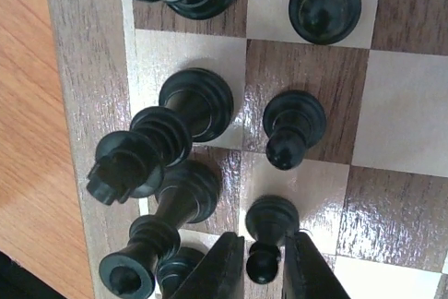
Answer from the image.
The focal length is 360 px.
Question: Sideways move to line up with the black pawn seen at (324, 2), please. I need it in mm. A rough figure will do.
Answer: 10mm right

Question: In the tool frame, what's the up-or-down component of the offset to the black pawn seen at (324, 2) from the tool axis?
A) 64mm down
B) 64mm up
Answer: B)

